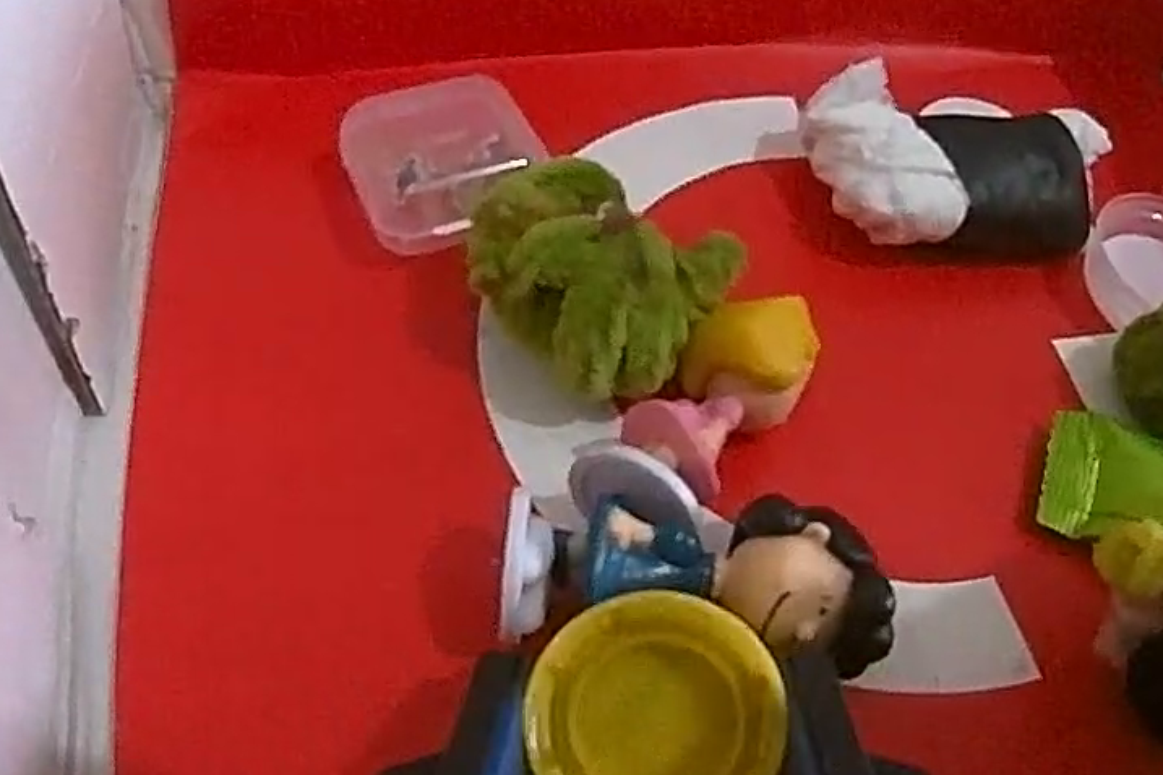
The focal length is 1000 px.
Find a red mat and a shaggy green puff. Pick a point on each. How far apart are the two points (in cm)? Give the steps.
Red mat: at (297, 540), depth ≈ 14.1 cm
Shaggy green puff: at (589, 281), depth ≈ 14.3 cm
Difference in the image plane ≈ 5.8 cm
Depth difference = 14.3 - 14.1 = 0.2 cm
Total distance = √(difference in the image plane² + depth difference²) = √(5.8² + 0.2²) = 5.8 cm
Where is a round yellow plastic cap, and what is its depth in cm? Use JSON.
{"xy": [657, 722], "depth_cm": 11.1}
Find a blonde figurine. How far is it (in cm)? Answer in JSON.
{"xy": [735, 370], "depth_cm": 15.0}
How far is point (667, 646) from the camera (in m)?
0.112
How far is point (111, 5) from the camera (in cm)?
16.1
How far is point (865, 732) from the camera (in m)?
0.133
